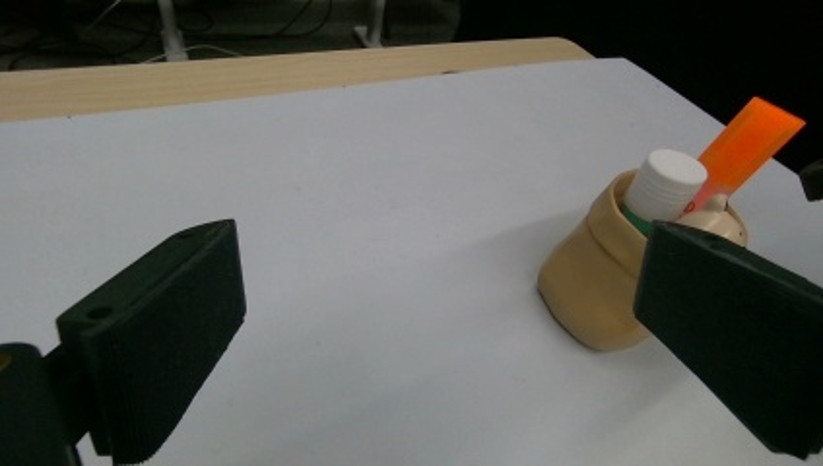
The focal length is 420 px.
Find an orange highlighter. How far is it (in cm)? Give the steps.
Location: (763, 125)
Edge pixels: (716, 138), (752, 173)
Size in the image = sqrt((752 - 716)**2 + (173 - 138)**2) = 50 px
Real size ~ 2.4 cm
Depth = focal length * real size / size in the image = 420 * 2.4 / 50 = 20.2 cm
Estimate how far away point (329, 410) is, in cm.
18.9
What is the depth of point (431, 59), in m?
0.474
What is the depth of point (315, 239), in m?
0.251
